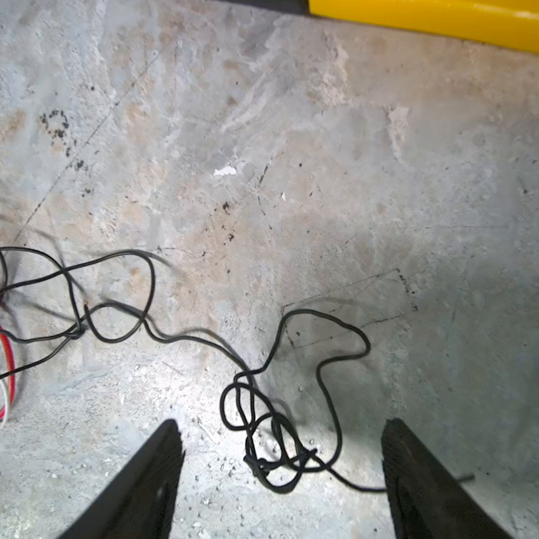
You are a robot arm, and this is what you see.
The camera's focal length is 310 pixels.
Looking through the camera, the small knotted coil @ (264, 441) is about 13.9 centimetres away.
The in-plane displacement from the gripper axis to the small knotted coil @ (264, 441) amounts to 0.5 centimetres left and 4.3 centimetres down.
